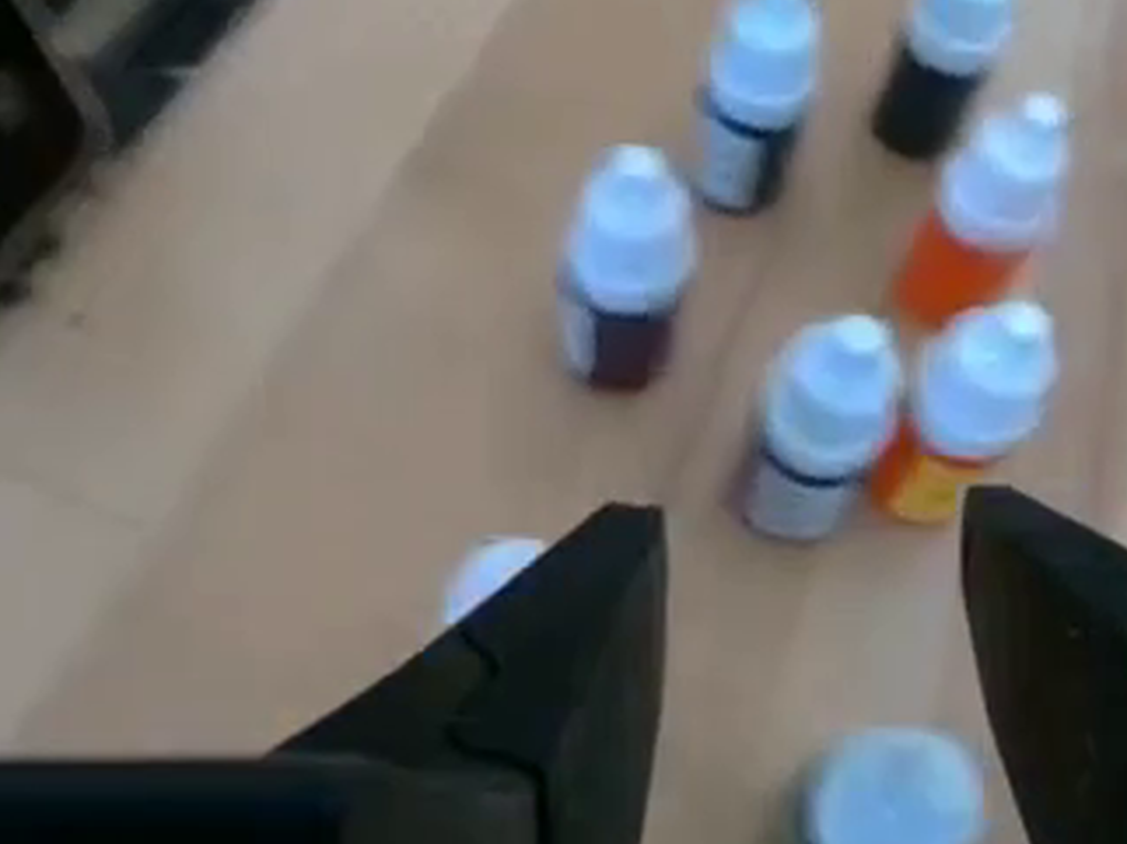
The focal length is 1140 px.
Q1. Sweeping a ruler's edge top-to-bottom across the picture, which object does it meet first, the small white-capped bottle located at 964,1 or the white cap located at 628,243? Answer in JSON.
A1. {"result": "the small white-capped bottle"}

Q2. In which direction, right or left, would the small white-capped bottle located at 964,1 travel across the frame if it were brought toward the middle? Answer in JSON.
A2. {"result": "left"}

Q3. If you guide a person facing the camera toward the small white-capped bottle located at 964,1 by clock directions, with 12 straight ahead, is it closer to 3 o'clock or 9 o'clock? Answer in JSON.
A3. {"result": "9 o'clock"}

